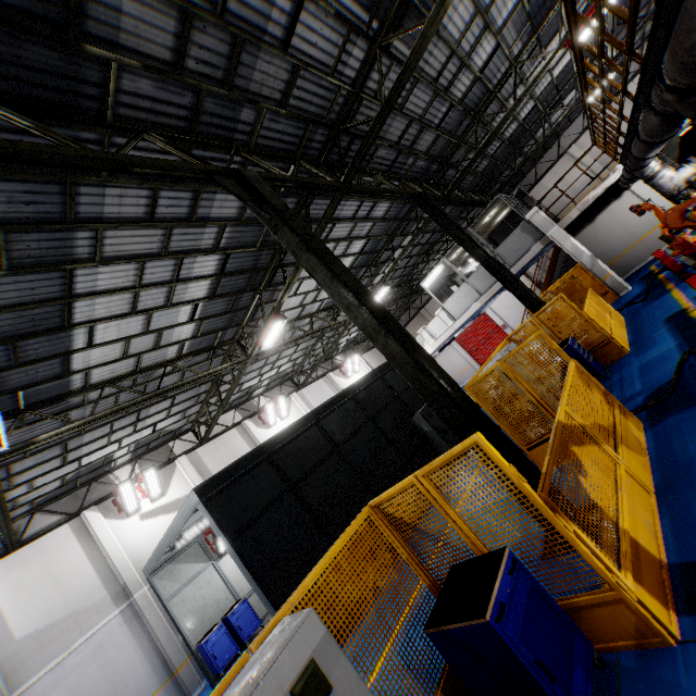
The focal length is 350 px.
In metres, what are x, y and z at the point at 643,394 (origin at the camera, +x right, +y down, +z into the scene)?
(5.70, 0.89, 6.71)

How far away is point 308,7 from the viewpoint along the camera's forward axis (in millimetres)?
6234

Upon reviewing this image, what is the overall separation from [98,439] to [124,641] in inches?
287

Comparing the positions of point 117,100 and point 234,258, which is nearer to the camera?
point 117,100

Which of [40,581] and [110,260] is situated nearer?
[110,260]

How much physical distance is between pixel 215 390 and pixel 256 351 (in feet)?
15.7

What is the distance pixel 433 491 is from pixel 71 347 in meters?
9.22

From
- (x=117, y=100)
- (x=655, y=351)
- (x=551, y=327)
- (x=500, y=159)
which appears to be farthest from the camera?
(x=500, y=159)

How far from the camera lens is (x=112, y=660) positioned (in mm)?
12148

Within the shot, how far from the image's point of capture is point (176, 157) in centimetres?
670

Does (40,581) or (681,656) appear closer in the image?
(681,656)

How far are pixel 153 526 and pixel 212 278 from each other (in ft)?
39.0

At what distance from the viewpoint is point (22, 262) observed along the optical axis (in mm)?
6246

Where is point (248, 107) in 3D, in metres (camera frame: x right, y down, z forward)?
(-1.98, -4.79, 6.91)

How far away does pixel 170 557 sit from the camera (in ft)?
40.8

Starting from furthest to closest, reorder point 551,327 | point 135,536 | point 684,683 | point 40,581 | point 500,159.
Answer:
1. point 500,159
2. point 135,536
3. point 40,581
4. point 551,327
5. point 684,683

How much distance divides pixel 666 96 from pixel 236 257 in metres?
9.38

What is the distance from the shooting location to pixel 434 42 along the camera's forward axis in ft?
29.7

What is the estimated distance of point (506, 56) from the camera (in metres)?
11.9

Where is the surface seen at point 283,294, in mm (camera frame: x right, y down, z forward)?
(-2172, -1807, 11680)

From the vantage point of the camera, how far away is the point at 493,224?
70.1 ft

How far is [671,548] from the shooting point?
363cm

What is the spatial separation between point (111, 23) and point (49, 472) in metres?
13.7
